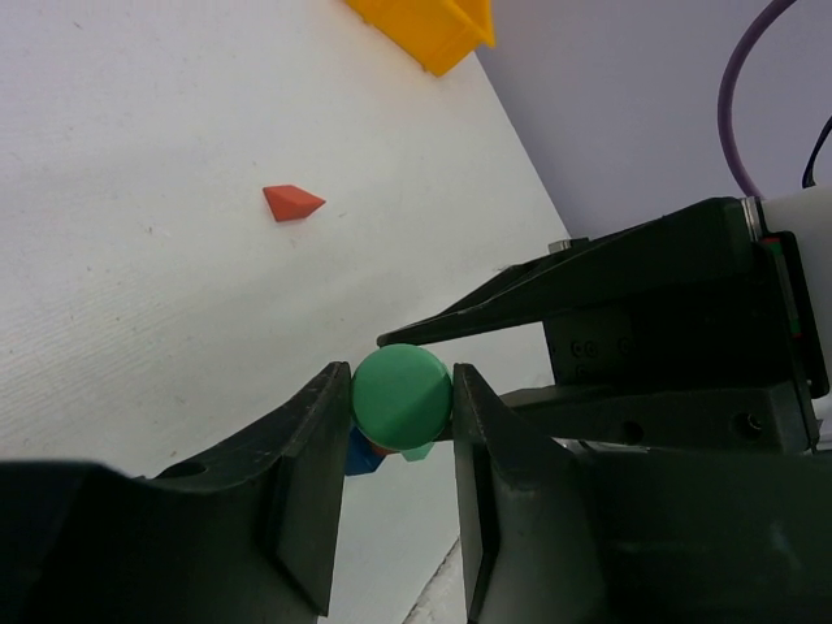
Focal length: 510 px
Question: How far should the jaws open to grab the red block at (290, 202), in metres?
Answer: The red block at (290, 202) has a width of 0.026 m.

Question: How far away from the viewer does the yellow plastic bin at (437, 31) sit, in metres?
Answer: The distance from the camera to the yellow plastic bin at (437, 31) is 0.555 m.

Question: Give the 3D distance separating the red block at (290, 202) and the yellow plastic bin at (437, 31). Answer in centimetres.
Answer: The 3D distance between the red block at (290, 202) and the yellow plastic bin at (437, 31) comes to 31.4 cm.

